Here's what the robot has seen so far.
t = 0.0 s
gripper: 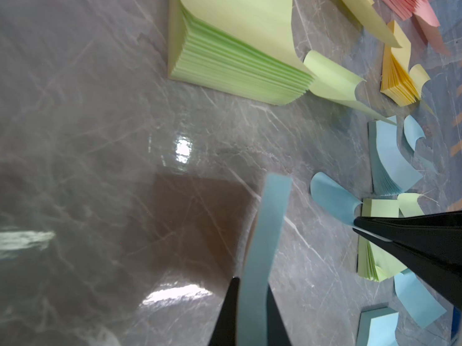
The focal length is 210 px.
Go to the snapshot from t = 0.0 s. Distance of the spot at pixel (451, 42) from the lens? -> It's 35.7 cm away.
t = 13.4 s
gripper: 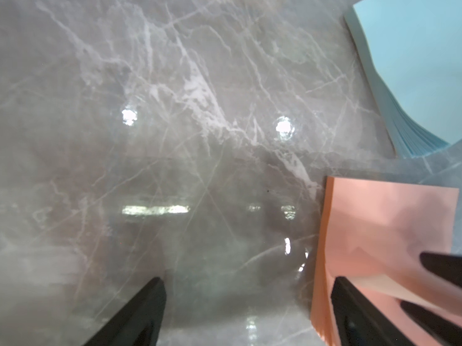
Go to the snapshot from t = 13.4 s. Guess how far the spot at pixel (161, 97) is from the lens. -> That's 9.7 cm.
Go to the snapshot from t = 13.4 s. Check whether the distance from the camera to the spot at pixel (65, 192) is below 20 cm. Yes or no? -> Yes.
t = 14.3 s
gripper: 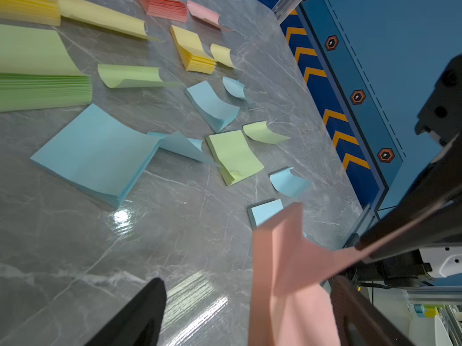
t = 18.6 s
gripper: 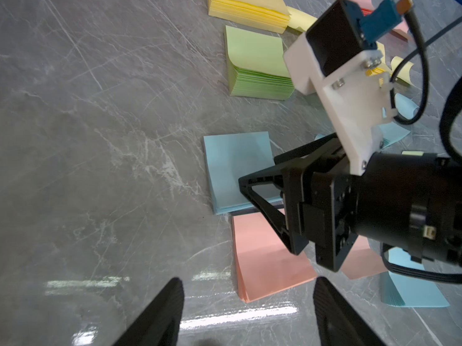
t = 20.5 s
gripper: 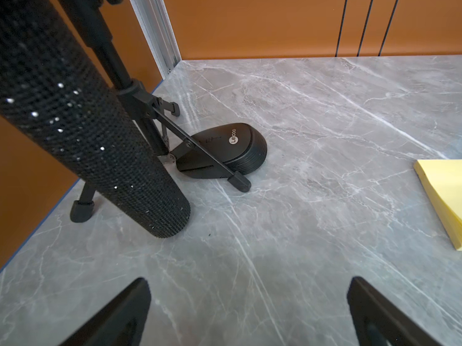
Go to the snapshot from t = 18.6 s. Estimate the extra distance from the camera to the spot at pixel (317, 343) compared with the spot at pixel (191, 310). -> 3.4 cm.
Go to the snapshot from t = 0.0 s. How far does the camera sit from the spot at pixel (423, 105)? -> Estimated at 29.5 cm.
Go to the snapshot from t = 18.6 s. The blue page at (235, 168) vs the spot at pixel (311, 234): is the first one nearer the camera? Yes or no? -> No.
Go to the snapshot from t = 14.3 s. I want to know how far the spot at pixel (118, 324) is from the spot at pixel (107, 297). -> About 15.1 cm.
